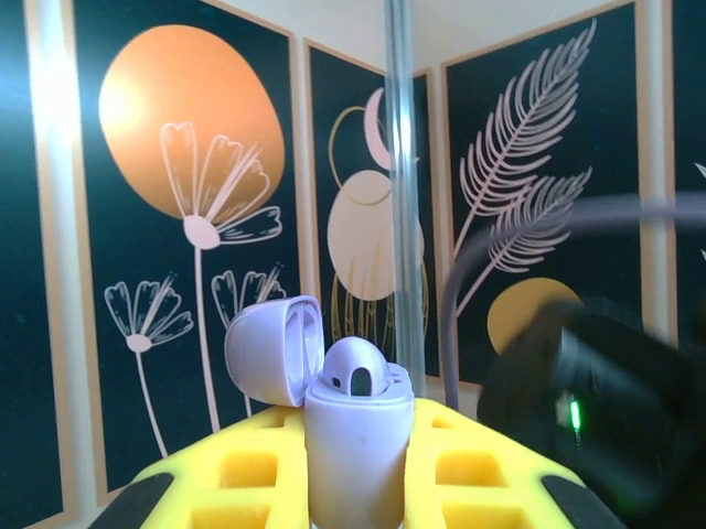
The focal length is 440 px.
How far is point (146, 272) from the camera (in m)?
0.53
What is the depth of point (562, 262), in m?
0.72
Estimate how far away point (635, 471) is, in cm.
15.5
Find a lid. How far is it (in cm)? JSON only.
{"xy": [273, 336], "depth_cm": 8.0}
